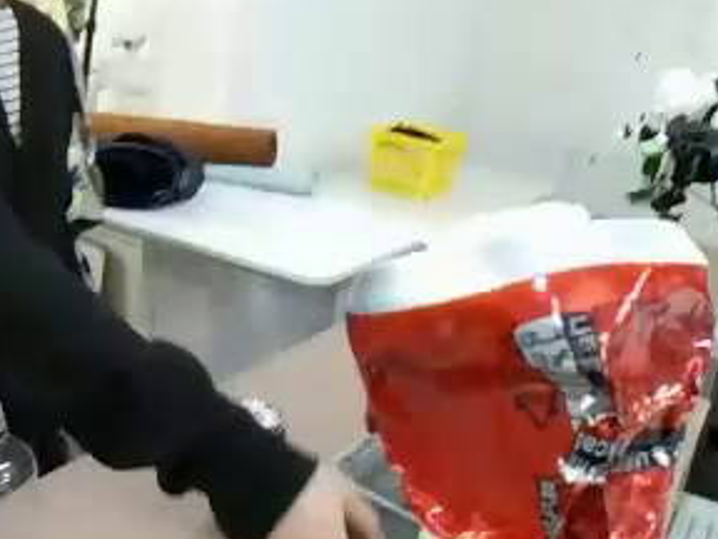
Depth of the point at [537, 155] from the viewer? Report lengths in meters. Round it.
3.97 meters.
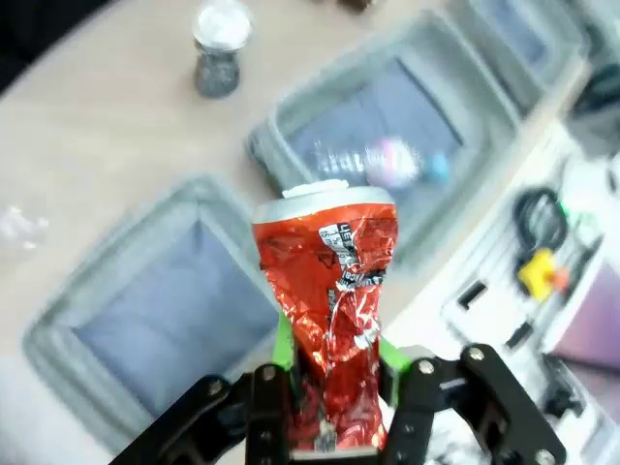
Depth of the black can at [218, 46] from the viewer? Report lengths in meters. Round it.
0.27 meters.
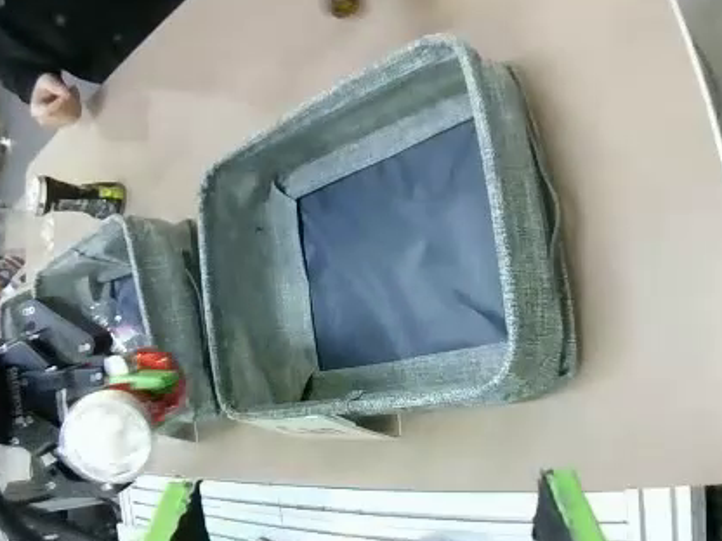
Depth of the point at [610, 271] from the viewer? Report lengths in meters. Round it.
0.37 meters.
